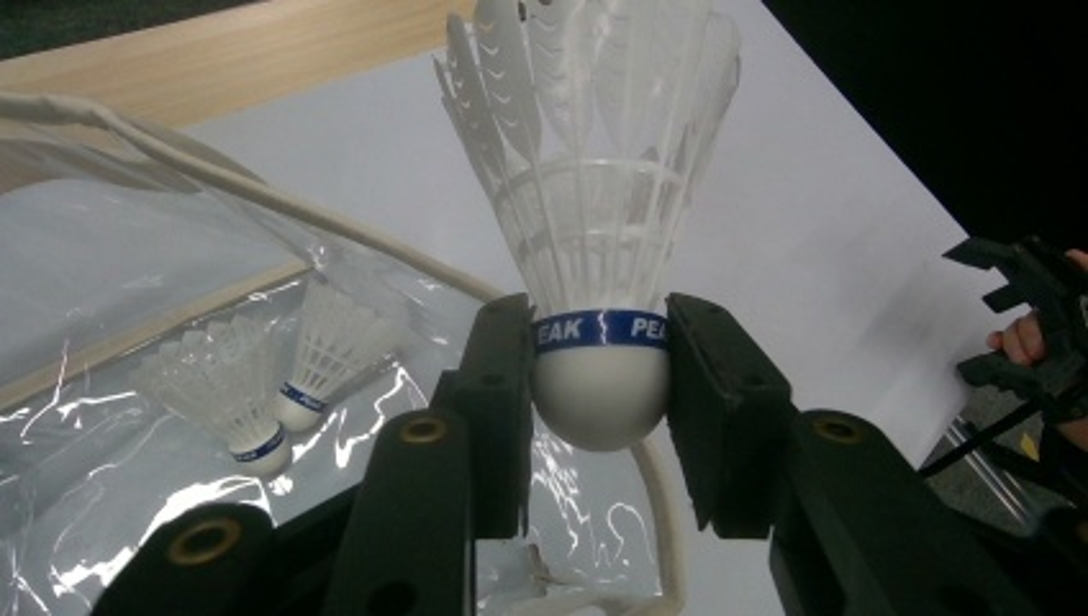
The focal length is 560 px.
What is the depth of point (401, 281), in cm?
36.5
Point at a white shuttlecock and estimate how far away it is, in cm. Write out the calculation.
Location: (206, 378)
Edge pixels: (204, 425), (265, 340)
Span in pixels = √((265 − 204)² + (425 − 340)²) = 105 px
Actual span ≈ 5.3 cm
Depth = focal length × actual span / span in pixels = 560 × 5.3 / 105 = 28.3 cm
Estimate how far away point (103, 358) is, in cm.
29.8
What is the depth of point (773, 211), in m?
0.496
